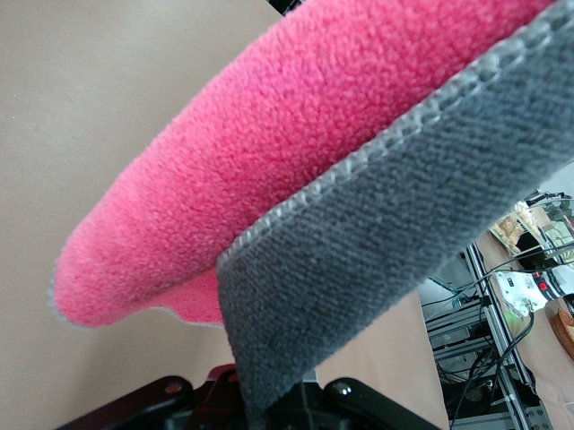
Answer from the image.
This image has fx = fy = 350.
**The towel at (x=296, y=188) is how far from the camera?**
94 mm

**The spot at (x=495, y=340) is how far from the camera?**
1355 mm

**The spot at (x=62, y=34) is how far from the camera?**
528 mm

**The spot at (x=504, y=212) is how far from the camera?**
82 mm

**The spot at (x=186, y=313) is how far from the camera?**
149 mm

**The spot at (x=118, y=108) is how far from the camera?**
546 mm

